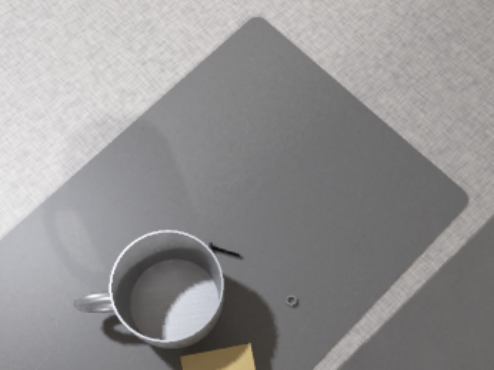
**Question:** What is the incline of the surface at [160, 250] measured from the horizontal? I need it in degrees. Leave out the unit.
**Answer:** 86

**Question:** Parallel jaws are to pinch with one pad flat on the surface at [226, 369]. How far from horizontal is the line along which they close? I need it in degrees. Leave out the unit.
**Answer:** 90

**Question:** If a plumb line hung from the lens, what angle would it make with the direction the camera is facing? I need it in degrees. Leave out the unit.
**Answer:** 20

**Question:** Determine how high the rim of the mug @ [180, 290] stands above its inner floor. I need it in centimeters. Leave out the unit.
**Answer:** 7.9

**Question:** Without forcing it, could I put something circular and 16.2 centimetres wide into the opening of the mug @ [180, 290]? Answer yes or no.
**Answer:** no

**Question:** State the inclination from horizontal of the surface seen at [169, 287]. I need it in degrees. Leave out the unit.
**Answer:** 0

